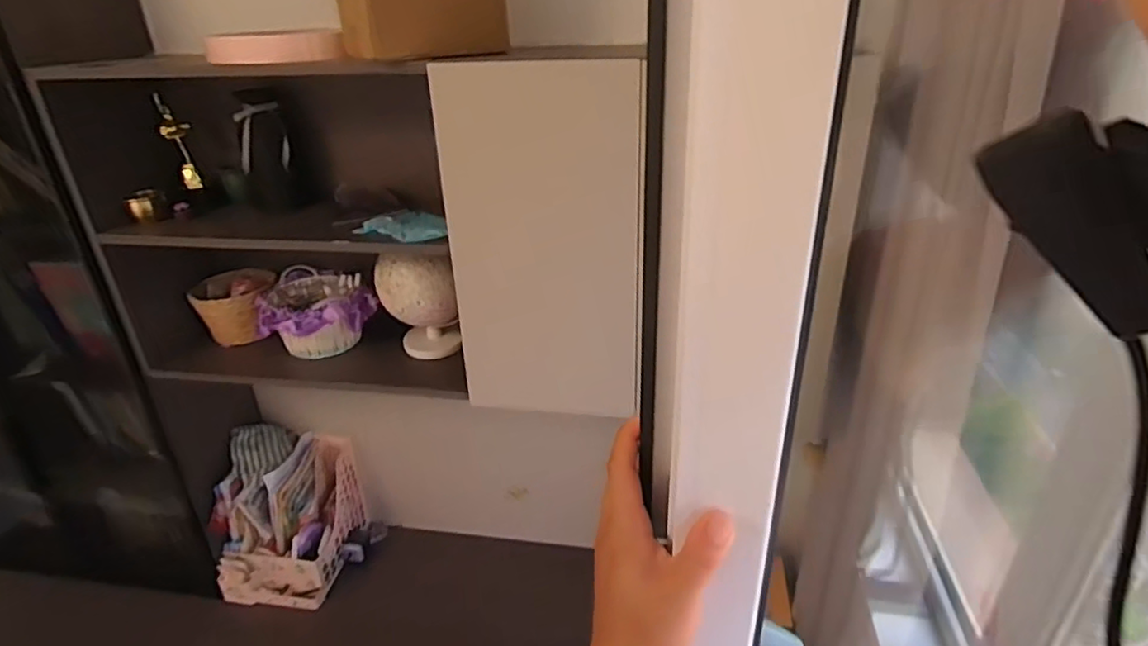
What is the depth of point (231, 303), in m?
1.300
